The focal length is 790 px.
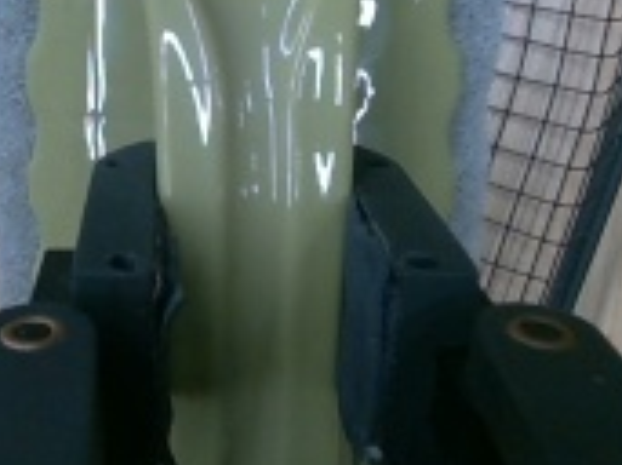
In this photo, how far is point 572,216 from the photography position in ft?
0.91

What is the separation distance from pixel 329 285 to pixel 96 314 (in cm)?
2.9

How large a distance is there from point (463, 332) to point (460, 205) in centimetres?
5.4

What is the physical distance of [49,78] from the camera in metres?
0.11

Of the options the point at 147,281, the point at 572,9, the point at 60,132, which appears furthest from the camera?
the point at 572,9

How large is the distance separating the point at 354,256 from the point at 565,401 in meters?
0.03

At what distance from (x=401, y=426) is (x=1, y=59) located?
0.267 feet

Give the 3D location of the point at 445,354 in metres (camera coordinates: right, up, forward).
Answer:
(0.013, -0.012, 0.083)

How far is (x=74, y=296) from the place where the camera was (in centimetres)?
7.4

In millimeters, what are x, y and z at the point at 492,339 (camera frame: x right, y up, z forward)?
(16, -9, 76)

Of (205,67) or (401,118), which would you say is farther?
(401,118)

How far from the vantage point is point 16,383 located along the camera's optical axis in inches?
2.47

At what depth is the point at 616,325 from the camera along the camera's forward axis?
0.933 feet

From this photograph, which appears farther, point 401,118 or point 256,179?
point 401,118

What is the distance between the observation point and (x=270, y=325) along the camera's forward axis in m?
0.09

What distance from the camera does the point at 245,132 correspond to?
87 mm

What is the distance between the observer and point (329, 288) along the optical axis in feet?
0.30
